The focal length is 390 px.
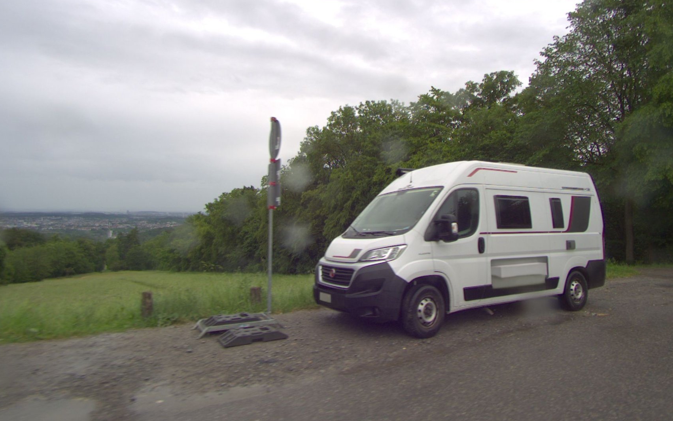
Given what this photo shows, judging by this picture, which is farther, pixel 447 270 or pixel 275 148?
pixel 275 148

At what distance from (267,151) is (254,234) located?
6052 centimetres

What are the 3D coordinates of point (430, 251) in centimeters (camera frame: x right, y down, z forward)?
(125, 52, 520)

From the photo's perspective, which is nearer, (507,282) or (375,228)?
(375,228)

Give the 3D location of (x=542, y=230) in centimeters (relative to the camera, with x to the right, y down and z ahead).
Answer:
(341, 31, 642)

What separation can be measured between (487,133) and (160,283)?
134 ft

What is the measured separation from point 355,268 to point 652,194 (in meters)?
24.5

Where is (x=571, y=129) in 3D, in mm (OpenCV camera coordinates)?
(14295, -4736, 23439)

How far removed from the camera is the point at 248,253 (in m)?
80.1

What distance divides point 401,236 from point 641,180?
17130mm

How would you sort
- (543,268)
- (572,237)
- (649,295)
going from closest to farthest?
(543,268)
(572,237)
(649,295)

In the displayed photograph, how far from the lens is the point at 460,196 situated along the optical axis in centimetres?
608

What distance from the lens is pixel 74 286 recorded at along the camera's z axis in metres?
44.1

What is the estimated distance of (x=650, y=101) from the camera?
17.1 metres

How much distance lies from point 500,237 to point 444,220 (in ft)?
4.52

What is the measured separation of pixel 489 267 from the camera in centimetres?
572

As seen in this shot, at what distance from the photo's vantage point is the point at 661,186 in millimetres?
18114

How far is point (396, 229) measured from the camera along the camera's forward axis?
5.10 m

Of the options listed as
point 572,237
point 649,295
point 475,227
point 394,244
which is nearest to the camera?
point 394,244

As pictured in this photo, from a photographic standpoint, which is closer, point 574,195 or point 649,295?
point 574,195

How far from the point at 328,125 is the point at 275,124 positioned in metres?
52.5

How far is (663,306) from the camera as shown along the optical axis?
642 cm

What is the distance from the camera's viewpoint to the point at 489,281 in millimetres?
5815
